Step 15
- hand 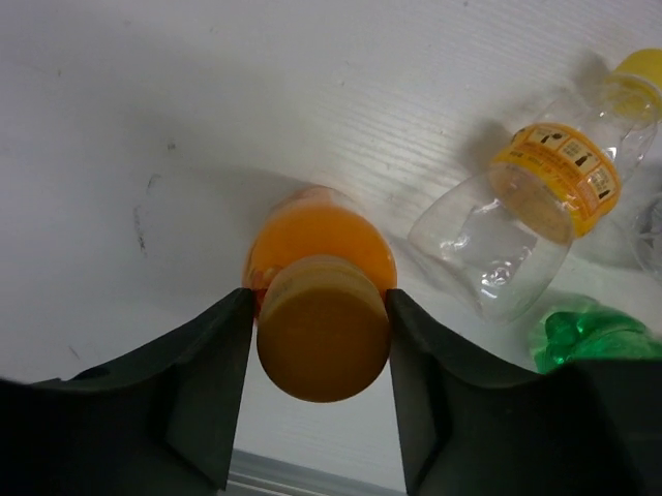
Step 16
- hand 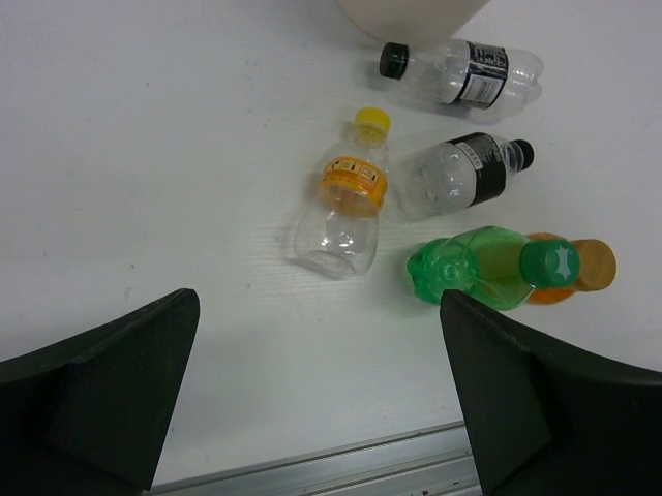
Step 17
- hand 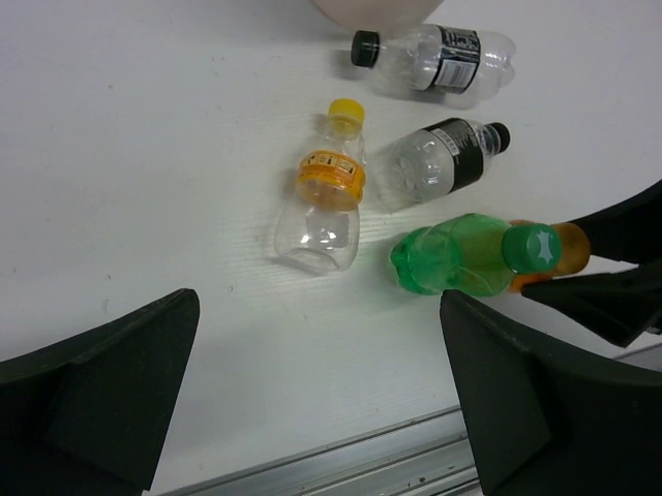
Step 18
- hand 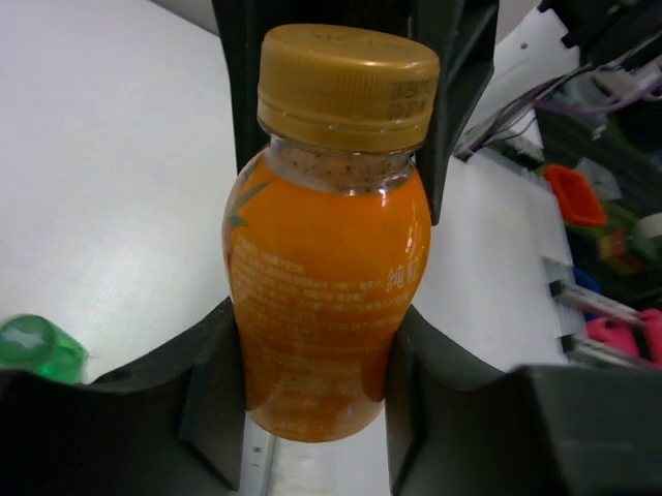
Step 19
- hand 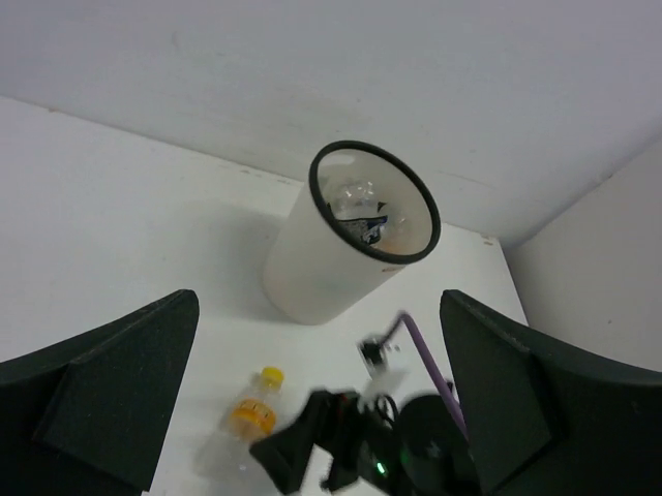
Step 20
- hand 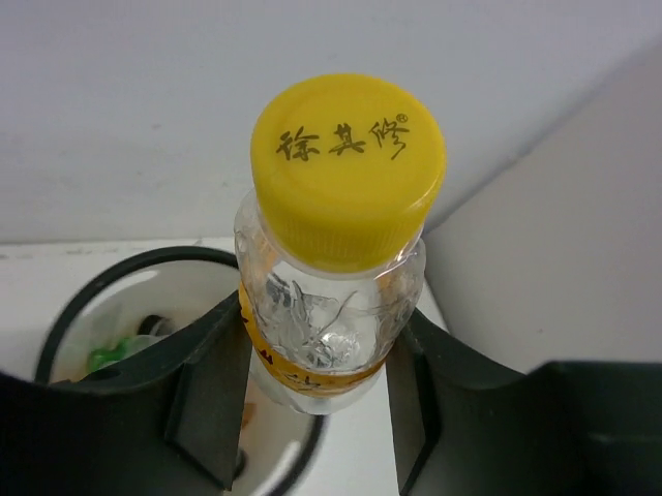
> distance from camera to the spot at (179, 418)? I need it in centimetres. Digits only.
7.5
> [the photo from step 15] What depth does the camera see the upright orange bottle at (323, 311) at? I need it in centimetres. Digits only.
11.0
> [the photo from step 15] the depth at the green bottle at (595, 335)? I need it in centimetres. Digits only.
21.3
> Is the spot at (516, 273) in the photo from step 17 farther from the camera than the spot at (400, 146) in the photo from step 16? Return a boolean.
false
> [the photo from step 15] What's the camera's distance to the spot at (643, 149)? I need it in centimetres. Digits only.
18.8
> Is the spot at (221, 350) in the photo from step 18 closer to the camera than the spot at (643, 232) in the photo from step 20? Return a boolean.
true
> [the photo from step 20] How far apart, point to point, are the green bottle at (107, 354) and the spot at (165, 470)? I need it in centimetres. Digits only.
33.2
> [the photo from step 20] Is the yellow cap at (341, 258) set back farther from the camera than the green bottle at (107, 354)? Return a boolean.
false
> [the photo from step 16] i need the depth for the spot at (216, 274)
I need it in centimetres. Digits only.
33.0
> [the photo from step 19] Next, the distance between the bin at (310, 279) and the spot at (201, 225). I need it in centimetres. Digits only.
23.8
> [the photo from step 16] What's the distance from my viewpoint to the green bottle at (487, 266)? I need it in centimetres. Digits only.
27.8
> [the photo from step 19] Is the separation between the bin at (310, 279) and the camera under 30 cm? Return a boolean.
false
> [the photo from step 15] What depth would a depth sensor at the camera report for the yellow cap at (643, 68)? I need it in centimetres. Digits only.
18.7
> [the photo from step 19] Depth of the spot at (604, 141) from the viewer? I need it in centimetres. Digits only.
80.1
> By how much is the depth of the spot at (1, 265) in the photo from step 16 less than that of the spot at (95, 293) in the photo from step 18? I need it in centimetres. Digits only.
10.7
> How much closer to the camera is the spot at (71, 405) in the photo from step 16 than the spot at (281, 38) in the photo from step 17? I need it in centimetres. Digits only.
28.6
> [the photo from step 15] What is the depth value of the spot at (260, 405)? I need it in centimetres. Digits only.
24.5
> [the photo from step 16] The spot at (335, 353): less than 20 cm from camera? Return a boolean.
false
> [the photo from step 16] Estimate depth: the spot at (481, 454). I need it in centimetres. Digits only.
11.0
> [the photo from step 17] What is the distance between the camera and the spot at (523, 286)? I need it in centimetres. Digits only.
30.0
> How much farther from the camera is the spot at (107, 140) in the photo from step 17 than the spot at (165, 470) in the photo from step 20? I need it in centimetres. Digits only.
24.0
